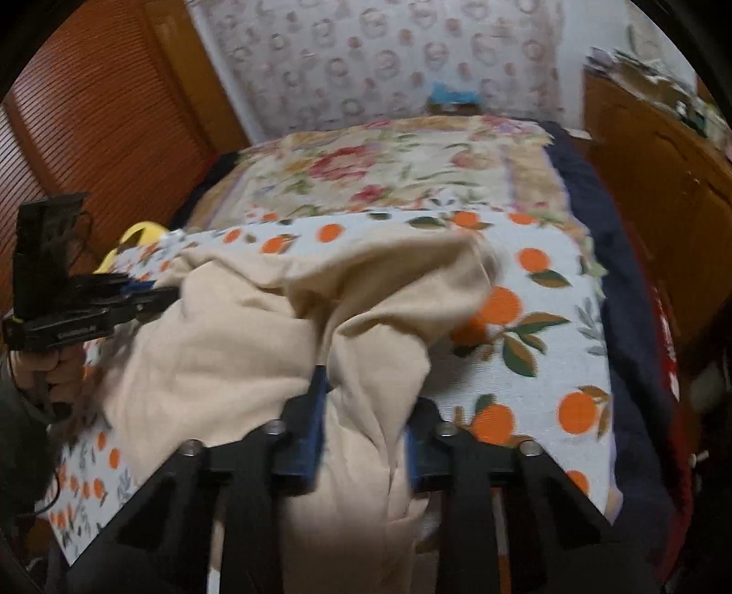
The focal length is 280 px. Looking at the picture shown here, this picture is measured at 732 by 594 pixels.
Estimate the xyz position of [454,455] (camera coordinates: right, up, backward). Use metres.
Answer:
(0.027, -0.042, -0.067)

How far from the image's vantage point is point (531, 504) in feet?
0.149

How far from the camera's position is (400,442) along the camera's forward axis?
3.36 inches

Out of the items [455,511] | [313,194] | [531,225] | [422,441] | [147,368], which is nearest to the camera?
[455,511]

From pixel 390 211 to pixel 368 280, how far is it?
11.6 centimetres

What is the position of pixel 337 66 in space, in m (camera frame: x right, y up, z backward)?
(-0.134, 1.548, -1.364)

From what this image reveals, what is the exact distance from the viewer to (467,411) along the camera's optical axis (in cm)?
11.5

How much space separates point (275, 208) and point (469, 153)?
2.129 ft

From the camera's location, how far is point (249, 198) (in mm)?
929

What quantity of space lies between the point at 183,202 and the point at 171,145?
0.270 meters

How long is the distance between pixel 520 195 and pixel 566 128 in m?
1.432

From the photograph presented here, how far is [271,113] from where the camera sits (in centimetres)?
173.9

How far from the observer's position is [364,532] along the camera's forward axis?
68mm

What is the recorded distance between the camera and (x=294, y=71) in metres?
1.424

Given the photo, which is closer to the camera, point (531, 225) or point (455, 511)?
point (455, 511)

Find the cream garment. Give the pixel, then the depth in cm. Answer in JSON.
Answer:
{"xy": [238, 338], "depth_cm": 12.4}

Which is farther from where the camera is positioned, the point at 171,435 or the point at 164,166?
the point at 164,166

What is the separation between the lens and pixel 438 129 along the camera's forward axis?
919 mm
